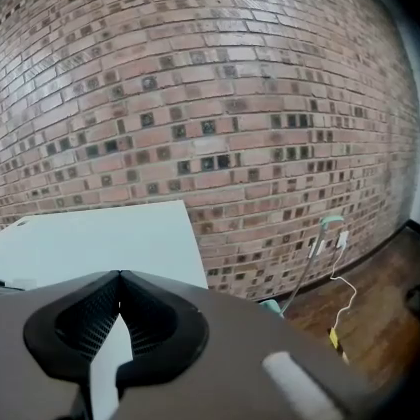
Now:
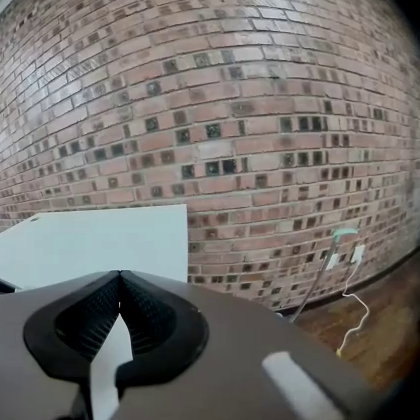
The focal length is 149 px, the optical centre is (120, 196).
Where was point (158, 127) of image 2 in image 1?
[154, 123]
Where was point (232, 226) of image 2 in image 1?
[227, 219]
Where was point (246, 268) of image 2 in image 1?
[240, 259]
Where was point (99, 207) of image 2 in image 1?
[92, 207]
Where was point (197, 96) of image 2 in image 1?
[193, 92]
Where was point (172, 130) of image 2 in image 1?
[168, 126]
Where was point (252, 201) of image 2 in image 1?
[245, 194]
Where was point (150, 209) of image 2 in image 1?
[147, 207]
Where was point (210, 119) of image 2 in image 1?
[205, 115]
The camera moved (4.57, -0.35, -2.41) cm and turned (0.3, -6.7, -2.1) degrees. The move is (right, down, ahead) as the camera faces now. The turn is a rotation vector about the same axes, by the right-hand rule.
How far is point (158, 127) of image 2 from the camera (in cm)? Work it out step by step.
Match in image 1: (154, 123)
Lens distortion: too large to triangulate
Depth by eye ≈ 47.4 cm
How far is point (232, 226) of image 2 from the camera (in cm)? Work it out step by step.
Match in image 1: (227, 219)
Lens distortion: too large to triangulate
Depth by eye ≈ 47.0 cm
